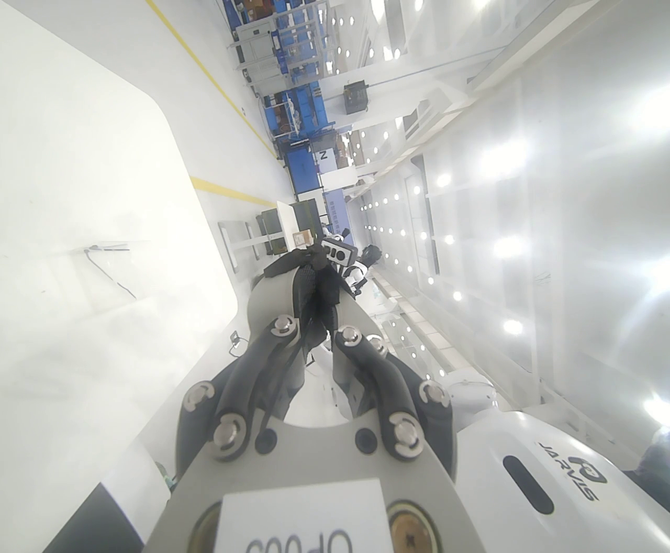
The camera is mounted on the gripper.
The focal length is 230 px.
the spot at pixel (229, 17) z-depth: 3931 mm
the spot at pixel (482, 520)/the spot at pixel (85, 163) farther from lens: the spot at pixel (85, 163)
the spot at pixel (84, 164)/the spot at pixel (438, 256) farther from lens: the spot at pixel (438, 256)
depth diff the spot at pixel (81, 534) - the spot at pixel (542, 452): 132 mm
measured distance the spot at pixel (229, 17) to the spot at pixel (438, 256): 6275 mm
